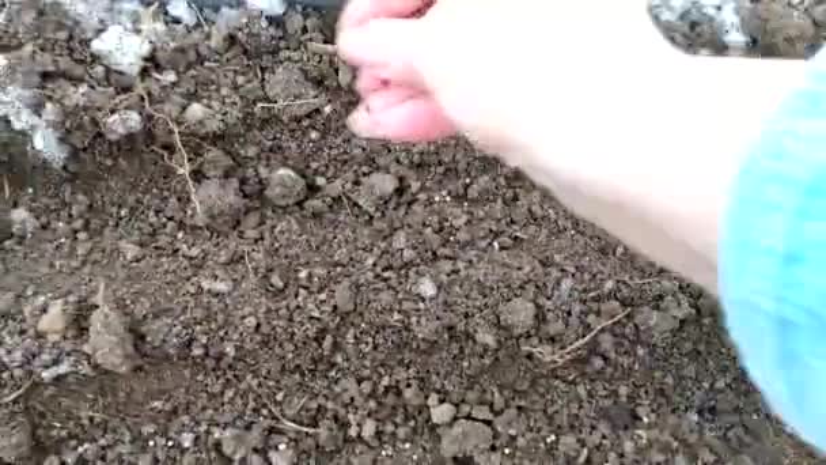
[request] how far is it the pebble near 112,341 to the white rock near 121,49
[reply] 10.7 centimeters
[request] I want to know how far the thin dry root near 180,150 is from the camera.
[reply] 63.5 centimeters
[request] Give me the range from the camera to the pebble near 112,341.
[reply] 60.6 centimeters
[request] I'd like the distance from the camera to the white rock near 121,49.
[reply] 64.4 centimeters
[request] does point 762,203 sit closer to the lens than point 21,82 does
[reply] yep
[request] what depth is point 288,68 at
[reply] 64.7 centimeters
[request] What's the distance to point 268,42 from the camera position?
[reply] 65.3 centimeters
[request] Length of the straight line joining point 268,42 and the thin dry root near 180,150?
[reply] 5.1 centimeters
